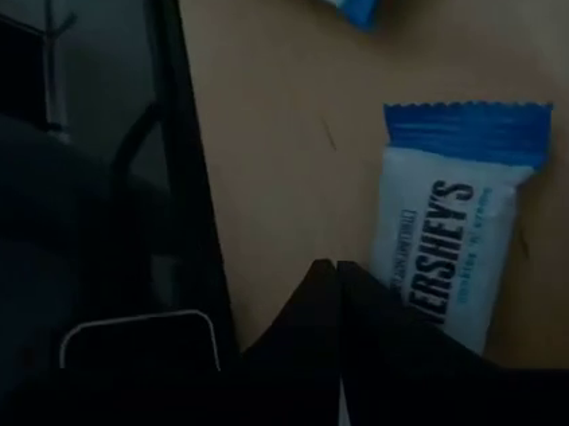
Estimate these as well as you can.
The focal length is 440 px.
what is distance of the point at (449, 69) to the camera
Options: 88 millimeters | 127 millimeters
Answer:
88 millimeters
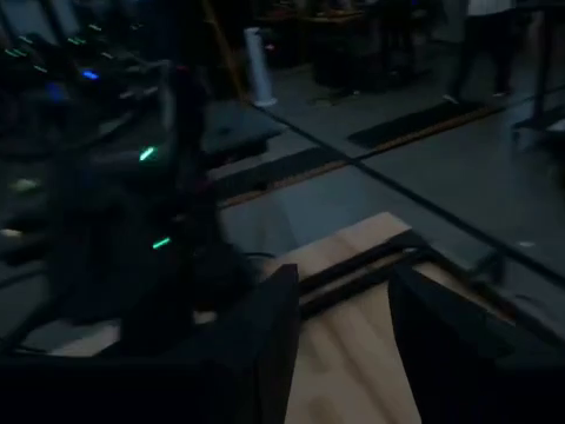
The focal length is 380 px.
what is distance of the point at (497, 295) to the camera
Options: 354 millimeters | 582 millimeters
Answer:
582 millimeters
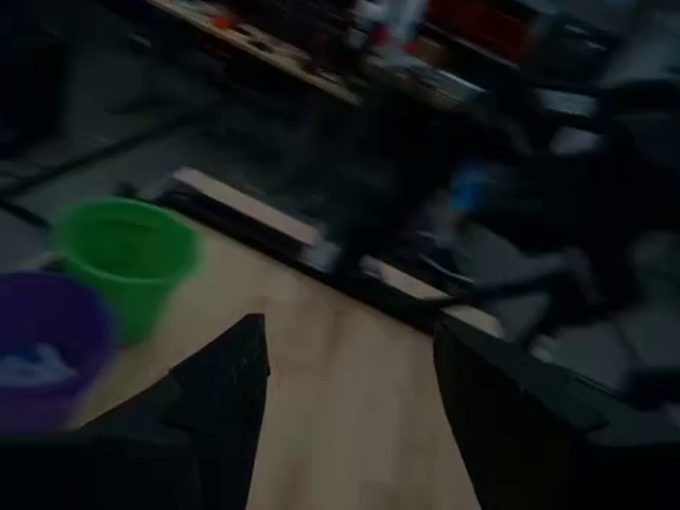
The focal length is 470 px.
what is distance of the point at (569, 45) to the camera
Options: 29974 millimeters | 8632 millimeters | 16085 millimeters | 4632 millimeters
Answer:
4632 millimeters
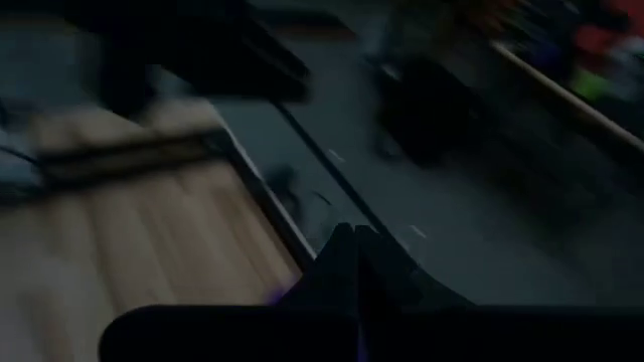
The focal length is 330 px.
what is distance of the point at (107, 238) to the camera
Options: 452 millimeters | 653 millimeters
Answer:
452 millimeters
